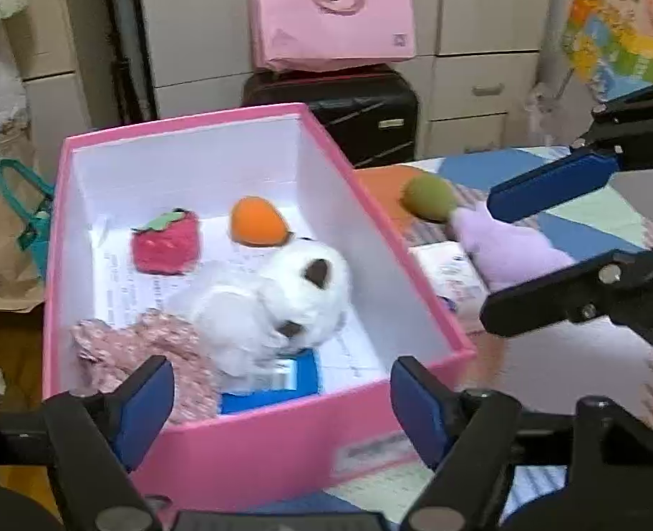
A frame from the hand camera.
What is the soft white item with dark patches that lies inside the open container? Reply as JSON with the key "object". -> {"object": "plush toy"}
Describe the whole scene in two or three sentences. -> An open pink box with a white interior sits on a table covered with a patterned cloth, holding a white plush toy, a red strawberry-like item, an orange item, a scrunched pink fabric piece and a blue packet. Black gripper fingers with blue pads reach in from the edges of the view. More small items lie on the cloth to the right, and pale drawers stand in the background.
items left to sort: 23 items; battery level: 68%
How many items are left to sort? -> 23 items
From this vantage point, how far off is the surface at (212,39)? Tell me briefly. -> The surface at (212,39) is at a depth of 103.9 cm.
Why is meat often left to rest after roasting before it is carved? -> Resting helps the meat keep more of its juices when it is cut.
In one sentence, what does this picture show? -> The picture shows black and blue gripper fingers around an open pink box of small soft items on a cloth-covered table.
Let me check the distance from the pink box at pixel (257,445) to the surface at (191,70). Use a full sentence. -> As the crow flies, the pink box at pixel (257,445) to the surface at (191,70) is 100.6 cm.
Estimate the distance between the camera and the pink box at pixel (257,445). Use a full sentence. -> The pink box at pixel (257,445) is at a depth of 23.5 cm.
